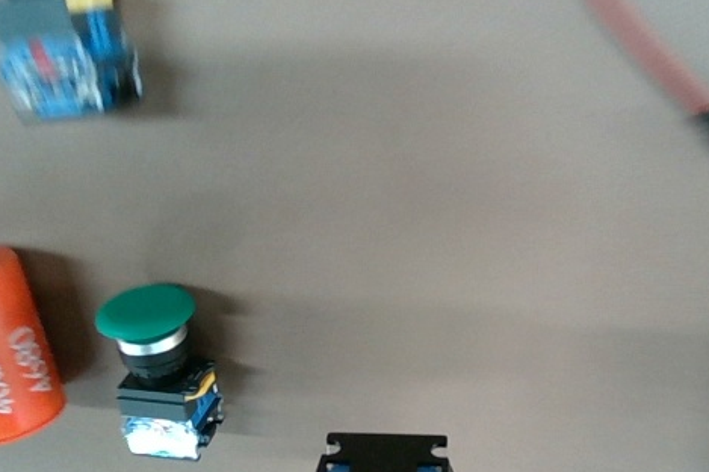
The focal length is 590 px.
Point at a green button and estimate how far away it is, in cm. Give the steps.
Position in the image: (139, 315)
Edges: (97, 313), (192, 313)
Apparent size = 192 - 97 = 95 px
True size ~ 3.9 cm
Distance = focal length * true size / apparent size = 590 * 3.9 / 95 = 24.2 cm
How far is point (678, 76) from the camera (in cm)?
19.9
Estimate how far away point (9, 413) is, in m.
0.261
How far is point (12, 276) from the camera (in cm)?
25.1
